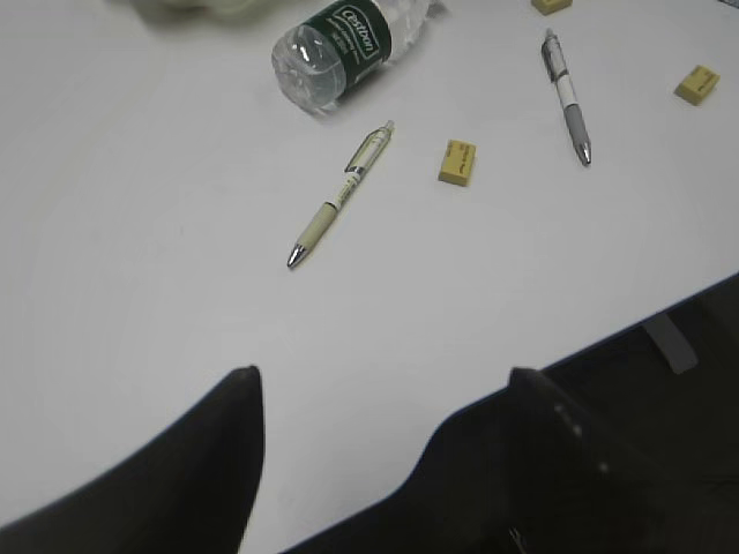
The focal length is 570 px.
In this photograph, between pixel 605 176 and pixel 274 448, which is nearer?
pixel 274 448

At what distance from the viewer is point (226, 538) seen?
0.097 meters

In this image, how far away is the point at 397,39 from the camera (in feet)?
1.486

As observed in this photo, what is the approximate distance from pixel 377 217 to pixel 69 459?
238 millimetres

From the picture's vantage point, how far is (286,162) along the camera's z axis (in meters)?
0.424

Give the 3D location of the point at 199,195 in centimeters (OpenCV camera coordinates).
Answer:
(-12.2, -4.3, 40.8)

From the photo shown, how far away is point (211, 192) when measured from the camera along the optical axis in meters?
0.409

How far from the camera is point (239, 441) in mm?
101

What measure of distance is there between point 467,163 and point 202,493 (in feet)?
1.181

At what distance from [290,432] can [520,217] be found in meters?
0.215

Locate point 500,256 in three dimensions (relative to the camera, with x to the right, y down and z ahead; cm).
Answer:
(9.0, 0.1, 39.1)

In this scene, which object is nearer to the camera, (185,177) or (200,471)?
(200,471)

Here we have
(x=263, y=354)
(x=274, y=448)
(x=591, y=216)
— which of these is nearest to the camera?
(x=274, y=448)

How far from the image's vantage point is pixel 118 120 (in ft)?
1.440

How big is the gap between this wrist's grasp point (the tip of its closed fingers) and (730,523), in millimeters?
67

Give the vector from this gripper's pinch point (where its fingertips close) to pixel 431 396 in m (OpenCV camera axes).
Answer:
(0.035, 0.053, 0.221)

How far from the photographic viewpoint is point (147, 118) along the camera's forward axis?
0.441 m

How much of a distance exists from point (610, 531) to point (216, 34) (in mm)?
501

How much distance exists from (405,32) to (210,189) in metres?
0.201

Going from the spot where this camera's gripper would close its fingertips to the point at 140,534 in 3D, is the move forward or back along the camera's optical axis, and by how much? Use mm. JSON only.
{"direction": "back", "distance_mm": 57}

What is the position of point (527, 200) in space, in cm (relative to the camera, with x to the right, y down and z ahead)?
(11.5, -4.1, 41.5)

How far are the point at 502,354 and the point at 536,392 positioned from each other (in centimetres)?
26.1

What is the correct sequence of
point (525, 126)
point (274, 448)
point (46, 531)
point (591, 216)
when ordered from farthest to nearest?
point (525, 126), point (591, 216), point (274, 448), point (46, 531)

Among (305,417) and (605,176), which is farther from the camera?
(605,176)

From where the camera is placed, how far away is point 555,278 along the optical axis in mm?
384

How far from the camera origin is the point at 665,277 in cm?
38.7

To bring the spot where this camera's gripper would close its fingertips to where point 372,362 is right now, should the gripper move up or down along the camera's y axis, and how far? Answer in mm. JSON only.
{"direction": "down", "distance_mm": 35}
